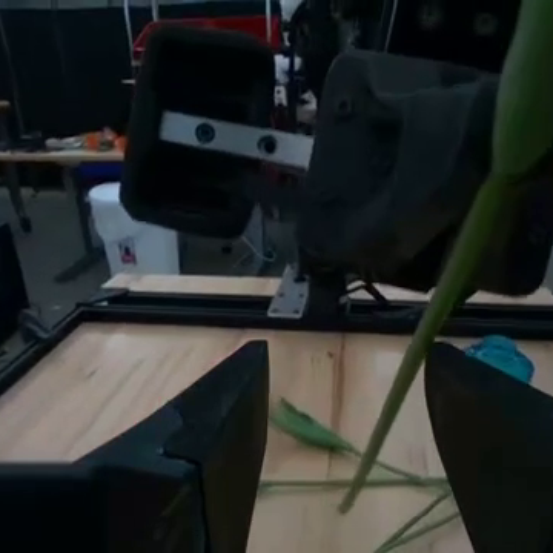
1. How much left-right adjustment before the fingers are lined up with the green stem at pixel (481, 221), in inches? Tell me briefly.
Roughly 0.8 inches to the right.
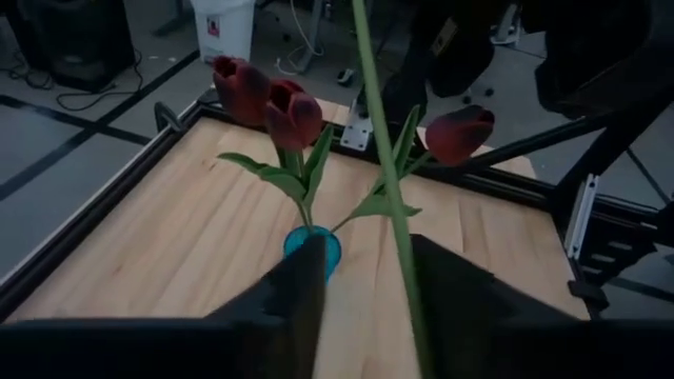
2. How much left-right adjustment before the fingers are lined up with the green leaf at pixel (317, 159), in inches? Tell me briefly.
Roughly 1.1 inches to the left.
